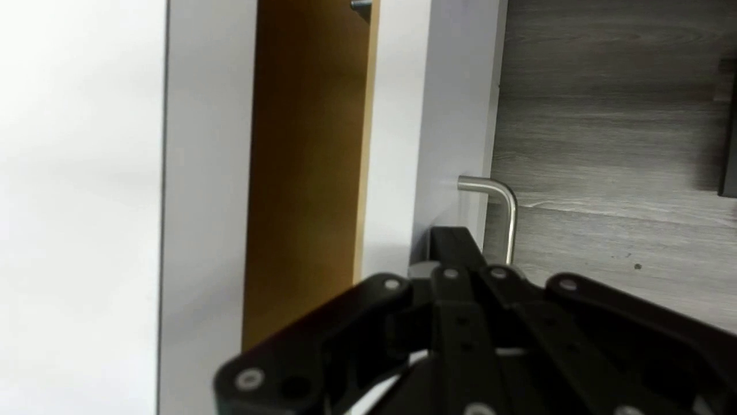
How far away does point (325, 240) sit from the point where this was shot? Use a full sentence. The camera is separated from point (325, 240) by 0.266 meters.
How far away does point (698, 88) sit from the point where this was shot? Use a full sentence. The camera is separated from point (698, 88) by 0.750 meters.
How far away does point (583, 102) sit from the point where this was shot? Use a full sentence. The camera is separated from point (583, 102) by 0.818 meters.
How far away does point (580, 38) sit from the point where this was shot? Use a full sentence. The camera is separated from point (580, 38) by 0.813 meters.
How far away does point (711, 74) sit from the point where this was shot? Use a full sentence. The camera is separated from point (711, 74) by 0.742 meters.
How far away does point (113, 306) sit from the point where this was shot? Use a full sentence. The camera is separated from point (113, 306) by 0.145 meters.
